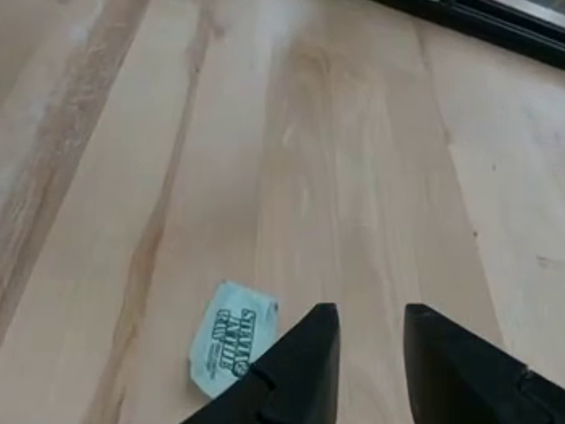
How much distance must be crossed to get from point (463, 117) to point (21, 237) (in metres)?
0.339

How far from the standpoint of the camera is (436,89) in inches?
17.59

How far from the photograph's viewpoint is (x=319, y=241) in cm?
28.3

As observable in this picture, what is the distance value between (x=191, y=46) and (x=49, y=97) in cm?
11.3

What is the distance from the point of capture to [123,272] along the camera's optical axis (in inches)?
9.28

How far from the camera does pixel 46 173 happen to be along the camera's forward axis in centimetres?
26.1

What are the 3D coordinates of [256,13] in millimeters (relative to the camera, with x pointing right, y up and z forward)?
(-20, 160, 436)

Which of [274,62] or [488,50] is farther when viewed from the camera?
[488,50]

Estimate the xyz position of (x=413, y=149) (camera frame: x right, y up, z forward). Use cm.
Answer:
(9.5, 4.4, 37.3)

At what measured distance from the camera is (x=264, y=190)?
0.298 meters

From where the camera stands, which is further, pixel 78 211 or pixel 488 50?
pixel 488 50

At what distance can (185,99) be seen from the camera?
33.2 cm

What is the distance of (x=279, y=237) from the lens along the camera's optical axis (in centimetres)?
27.7

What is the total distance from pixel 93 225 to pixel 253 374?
0.638ft

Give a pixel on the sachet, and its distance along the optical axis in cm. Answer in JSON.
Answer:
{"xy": [230, 342], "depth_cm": 22.4}

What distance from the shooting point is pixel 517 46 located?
22.08 inches

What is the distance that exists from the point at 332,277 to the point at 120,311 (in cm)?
10.5

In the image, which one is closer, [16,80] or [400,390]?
[400,390]
